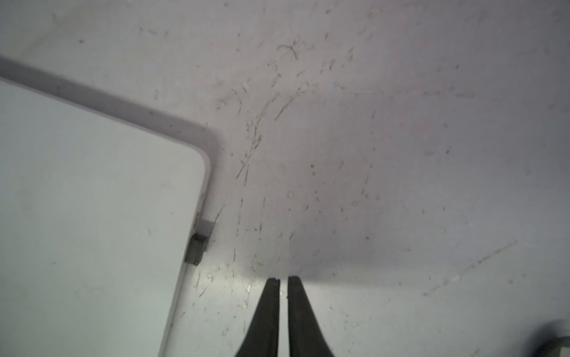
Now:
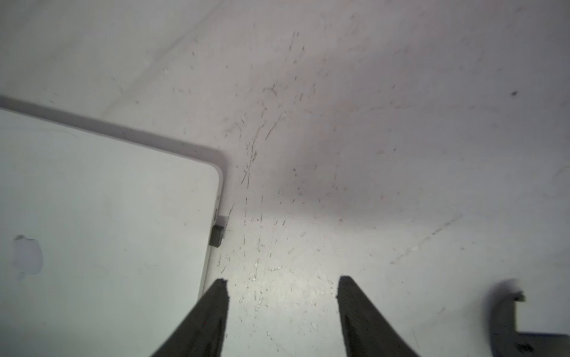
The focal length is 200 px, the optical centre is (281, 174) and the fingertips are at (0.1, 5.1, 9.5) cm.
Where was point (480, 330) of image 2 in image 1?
out of view
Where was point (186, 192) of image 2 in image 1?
[155, 186]
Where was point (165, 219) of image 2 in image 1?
[120, 222]
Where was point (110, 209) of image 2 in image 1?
[33, 201]
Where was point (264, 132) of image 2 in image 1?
[274, 109]
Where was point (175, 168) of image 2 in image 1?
[140, 149]
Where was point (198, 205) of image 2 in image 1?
[171, 205]
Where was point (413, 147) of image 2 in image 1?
[471, 151]
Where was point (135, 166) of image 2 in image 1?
[76, 140]
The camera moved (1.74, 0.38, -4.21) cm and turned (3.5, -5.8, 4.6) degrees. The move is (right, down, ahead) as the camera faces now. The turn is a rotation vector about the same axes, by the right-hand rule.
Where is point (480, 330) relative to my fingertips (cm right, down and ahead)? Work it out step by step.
In image 1: out of view, so can't triangulate
Depth ≈ 13.5 cm
Right of the camera ≈ 13.5 cm
Down from the camera ≈ 9.8 cm
From the fingertips = (right, down, depth) - fingertips = (13.5, 9.8, 13.5) - (0.1, 5.1, 9.5) = (13.4, 4.7, 4.0) cm
Between the fingers? no
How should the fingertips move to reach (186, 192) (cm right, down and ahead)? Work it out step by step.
In image 1: (155, 186)
Lens distortion: small
Corrected for the turn = (155, 186) rotated by (-3.5, 5.8, -4.6) degrees = (183, 206)
Shift in y = 206 - 192 = 14 px
Pixels from centre = 206 - 174 = 32 px
Depth = (focal length · move down - pixels from centre · move ahead) / shift = (200 · 0.38 - 32 · (-4.21)) / 14 = (76 - (-134.72)) / 14 = 210.72 / 14 = 15.1 cm
Right of the camera = (x - centre x) · depth / focal length = (186 - 281) · 15.1 / 200 = -7.2 cm
Down from the camera = (y - centre y) · depth / focal length = (192 - 174) · 15.1 / 200 = 1.4 cm
From the fingertips = (right, down, depth) - fingertips = (-7.2, 1.4, 15.1) - (0.1, 5.1, 9.5) = (-7.3, -3.7, 5.6) cm
Between the fingers? no
